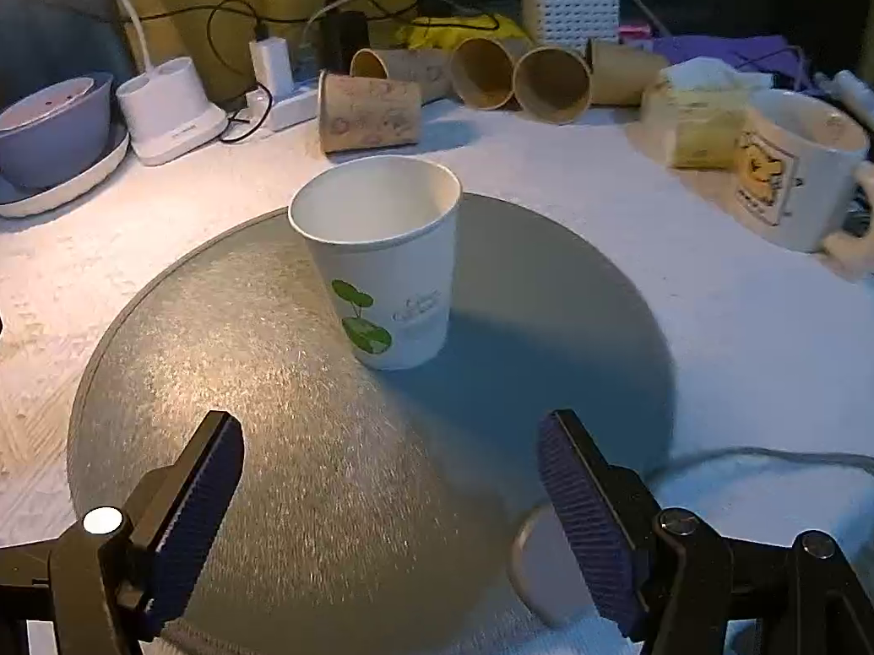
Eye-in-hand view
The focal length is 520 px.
**The rough white cloth @ (793, 357) needs to end up where the paper cup @ (380, 277) is; how far left/right, up/down and forward/back should it go by the camera's axes? Answer in cm.**
22.1 cm left / 4.3 cm up / 1.2 cm back.

**is the paper cup less than 3.5 cm across
Answer yes or no.**
No.

